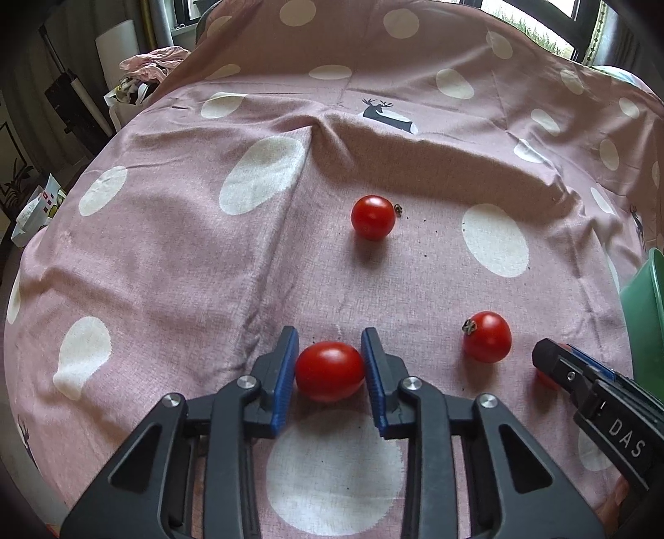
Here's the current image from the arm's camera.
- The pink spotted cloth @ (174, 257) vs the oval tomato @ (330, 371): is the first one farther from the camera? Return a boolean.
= true
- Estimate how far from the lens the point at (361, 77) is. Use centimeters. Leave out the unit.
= 29.6
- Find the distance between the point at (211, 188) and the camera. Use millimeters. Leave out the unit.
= 163
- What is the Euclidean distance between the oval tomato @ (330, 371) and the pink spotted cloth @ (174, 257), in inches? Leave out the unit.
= 4.6
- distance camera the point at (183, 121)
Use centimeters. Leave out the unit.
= 22.7
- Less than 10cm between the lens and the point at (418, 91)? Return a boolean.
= false
